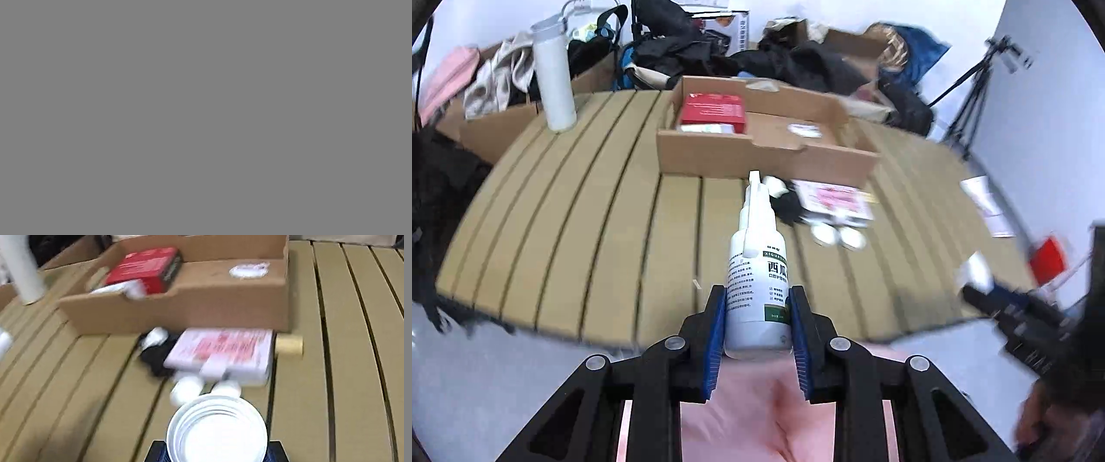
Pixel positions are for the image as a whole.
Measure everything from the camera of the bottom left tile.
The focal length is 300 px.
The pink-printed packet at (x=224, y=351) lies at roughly 31 cm from the camera.
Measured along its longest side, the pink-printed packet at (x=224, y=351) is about 11 cm.
